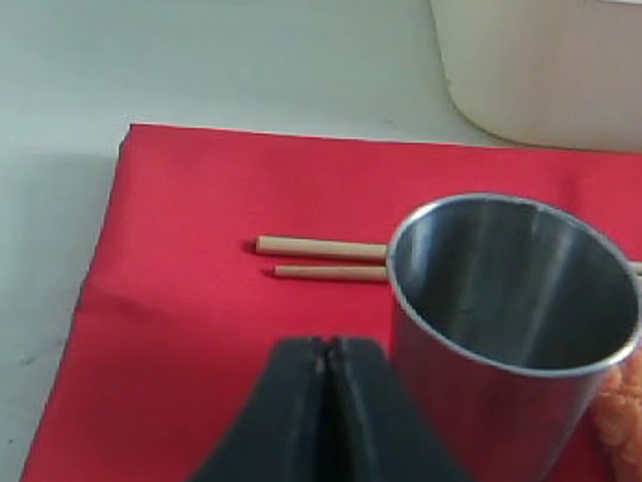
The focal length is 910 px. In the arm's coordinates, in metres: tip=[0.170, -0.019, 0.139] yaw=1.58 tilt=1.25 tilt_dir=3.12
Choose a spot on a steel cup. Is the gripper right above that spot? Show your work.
Steel cup: at (514, 314)
Spot straight below the gripper: below the picture
Gap right in the picture ≈ 0.078 m
Gap up in the picture ≈ 0.140 m
Picture right, in the arm's axes = (cos(yaw), sin(yaw)) = (cos(1.58), sin(1.58)) = (-0.009, 1.000)
Picture up, in the arm's axes = (-sin(yaw), cos(yaw)) = (-1.000, -0.009)
Move = gap right × picture right + gap up × picture up = 0.078 × (-0.009, 1.000) + 0.140 × (-1.000, -0.009) = (-0.141, 0.077) m
Goal = tip + move = (0.170, -0.019) + (-0.141, 0.077) = (0.029, 0.058) m
Distance to move = √((-0.141)² + 0.077²) = 0.161 m
Lined up (within 0.02 m)? 0.161 ≥ 0.02, so no
